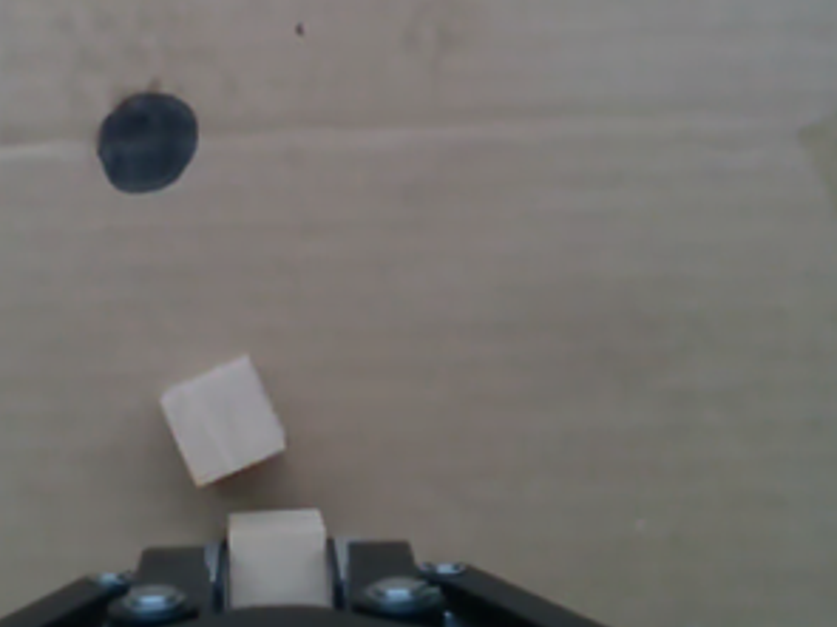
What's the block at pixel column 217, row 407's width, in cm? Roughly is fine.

I'd put it at 2 cm.

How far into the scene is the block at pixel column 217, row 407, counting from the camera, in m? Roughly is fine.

It's about 0.26 m away.

